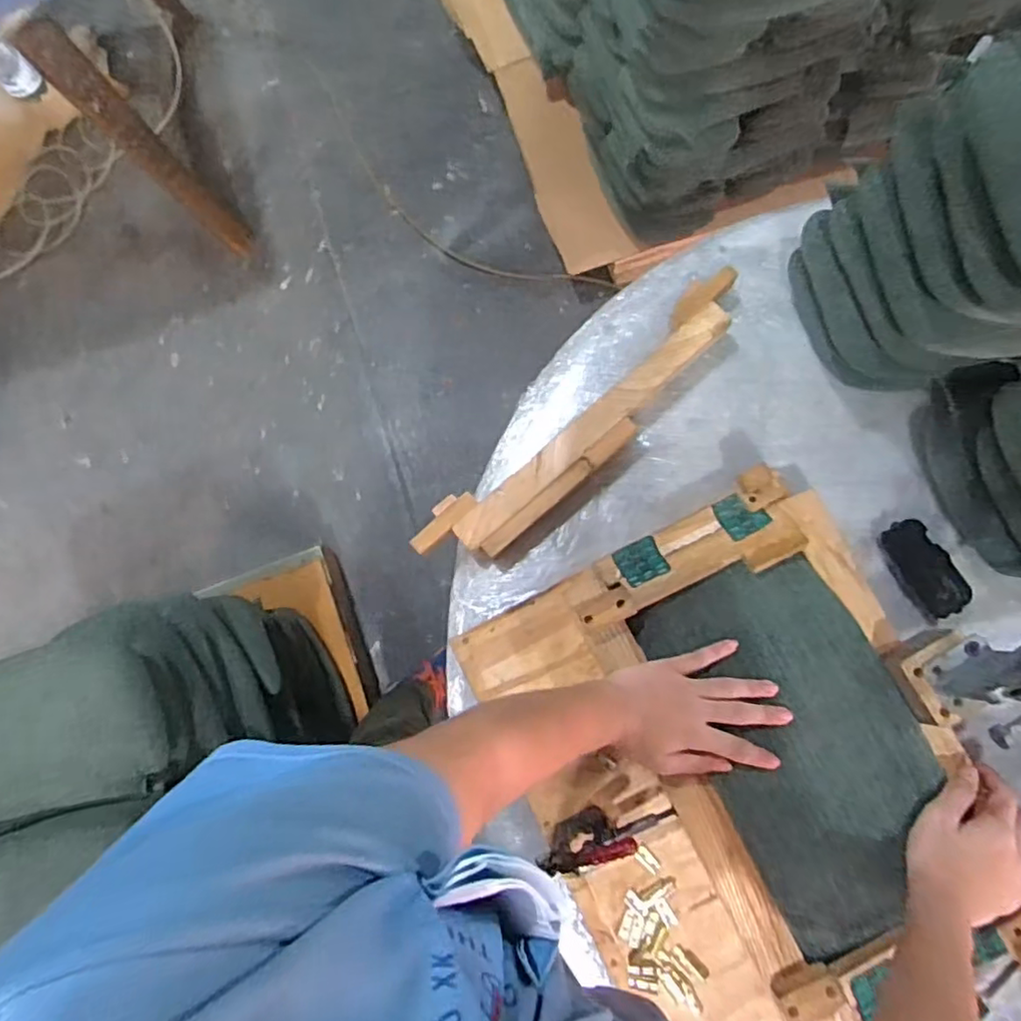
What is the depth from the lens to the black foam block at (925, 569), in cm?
70.2
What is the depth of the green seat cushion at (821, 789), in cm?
62.1
